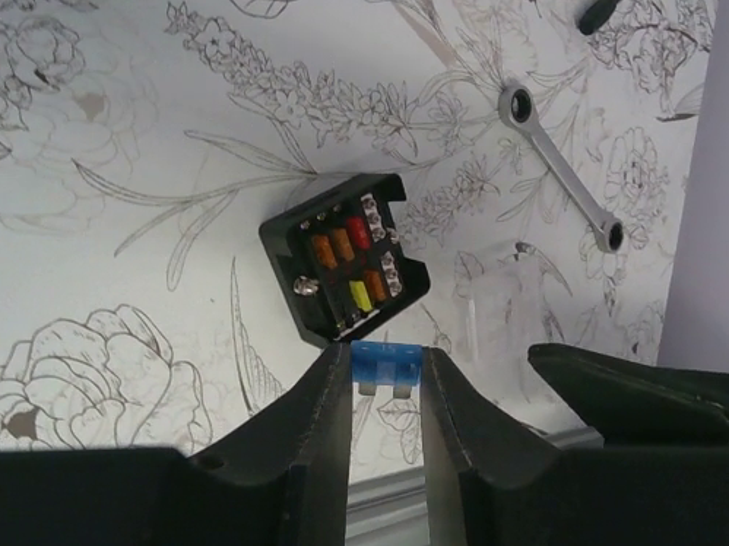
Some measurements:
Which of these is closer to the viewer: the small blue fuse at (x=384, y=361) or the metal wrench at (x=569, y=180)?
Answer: small blue fuse
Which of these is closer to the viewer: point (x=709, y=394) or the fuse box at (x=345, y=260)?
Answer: point (x=709, y=394)
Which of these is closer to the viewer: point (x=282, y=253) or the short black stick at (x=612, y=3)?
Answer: point (x=282, y=253)
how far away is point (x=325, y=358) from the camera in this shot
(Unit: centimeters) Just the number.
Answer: 13.1
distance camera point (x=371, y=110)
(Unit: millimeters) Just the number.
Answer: 375
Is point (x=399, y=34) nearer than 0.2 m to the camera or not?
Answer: No
